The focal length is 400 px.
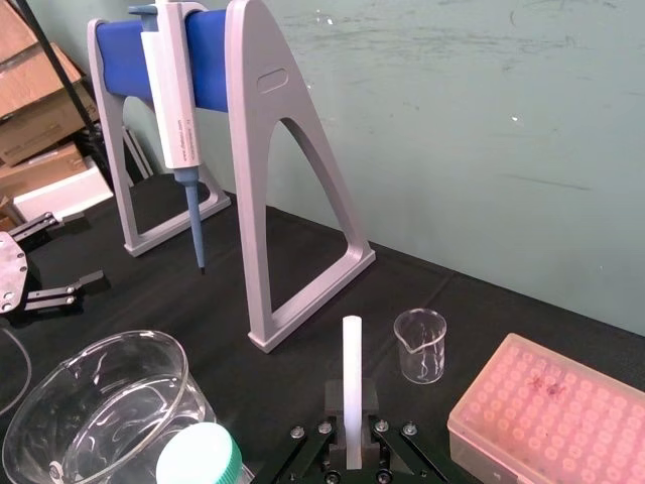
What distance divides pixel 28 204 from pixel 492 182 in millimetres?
1538

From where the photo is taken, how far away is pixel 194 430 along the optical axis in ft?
0.597

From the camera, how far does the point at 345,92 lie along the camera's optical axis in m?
0.717

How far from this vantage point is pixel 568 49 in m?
0.460

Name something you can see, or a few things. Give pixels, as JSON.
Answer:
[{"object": "rod", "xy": [350, 388]}]

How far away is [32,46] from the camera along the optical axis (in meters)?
1.358

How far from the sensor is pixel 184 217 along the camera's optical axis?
0.581 metres

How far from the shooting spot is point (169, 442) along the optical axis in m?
0.178

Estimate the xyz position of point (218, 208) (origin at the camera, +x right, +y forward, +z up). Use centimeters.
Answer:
(-16.5, 60.4, 6.1)

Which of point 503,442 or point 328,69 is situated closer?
point 503,442

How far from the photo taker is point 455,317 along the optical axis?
36.6cm

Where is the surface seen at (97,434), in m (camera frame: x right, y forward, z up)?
(-0.139, 0.239, -0.113)

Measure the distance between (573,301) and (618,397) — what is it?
47.7cm

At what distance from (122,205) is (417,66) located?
464 mm

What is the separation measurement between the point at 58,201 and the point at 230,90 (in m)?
1.484

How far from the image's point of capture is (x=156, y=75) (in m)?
0.298

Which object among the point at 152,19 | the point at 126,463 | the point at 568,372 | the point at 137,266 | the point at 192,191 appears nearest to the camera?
the point at 126,463

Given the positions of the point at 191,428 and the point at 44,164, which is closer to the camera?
the point at 191,428
